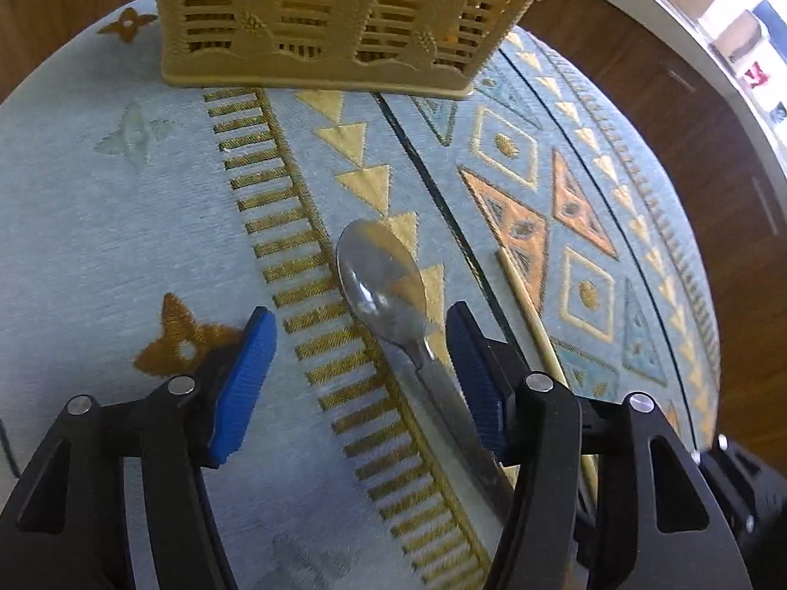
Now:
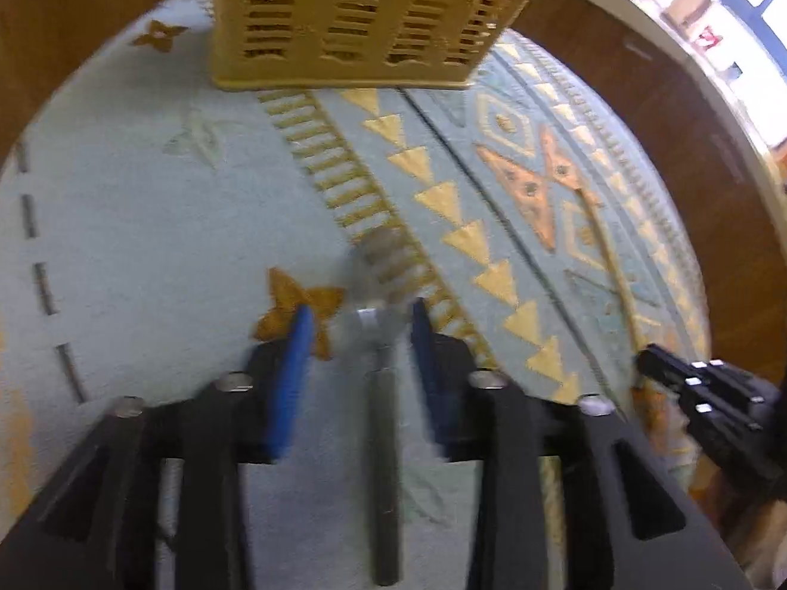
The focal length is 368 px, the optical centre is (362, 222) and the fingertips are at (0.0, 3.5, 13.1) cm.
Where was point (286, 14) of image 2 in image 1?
[226, 1]
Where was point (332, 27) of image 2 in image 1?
[283, 16]
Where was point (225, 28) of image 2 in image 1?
[164, 16]
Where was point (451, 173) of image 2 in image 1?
[416, 201]
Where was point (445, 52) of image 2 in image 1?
[434, 52]
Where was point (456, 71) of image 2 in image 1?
[451, 76]
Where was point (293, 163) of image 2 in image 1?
[219, 174]
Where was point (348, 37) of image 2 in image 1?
[304, 28]
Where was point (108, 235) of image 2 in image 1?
[28, 232]
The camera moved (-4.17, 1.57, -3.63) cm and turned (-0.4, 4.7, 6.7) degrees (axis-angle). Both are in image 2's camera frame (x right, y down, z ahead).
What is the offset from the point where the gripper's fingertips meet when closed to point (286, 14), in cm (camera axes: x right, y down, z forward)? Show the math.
Same point in image 1: (226, 1)
Lens distortion: too large to triangulate
Estimated depth ≈ 16.0 cm
Right of the camera ≈ -3.8 cm
Down from the camera ≈ -10.4 cm
Offset = (right, down, depth) - fingertips = (-3.8, -10.4, 16.0) - (0.0, 3.5, 13.1) = (-3.8, -13.9, 2.9) cm
Between the fingers? no
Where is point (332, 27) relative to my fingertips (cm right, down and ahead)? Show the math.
Same point in image 1: (283, 16)
Lens distortion: too large to triangulate
Estimated depth ≈ 17.4 cm
Right of the camera ≈ -1.6 cm
Down from the camera ≈ -10.3 cm
Offset = (right, down, depth) - fingertips = (-1.6, -10.3, 17.4) - (0.0, 3.5, 13.1) = (-1.6, -13.8, 4.3) cm
Between the fingers? no
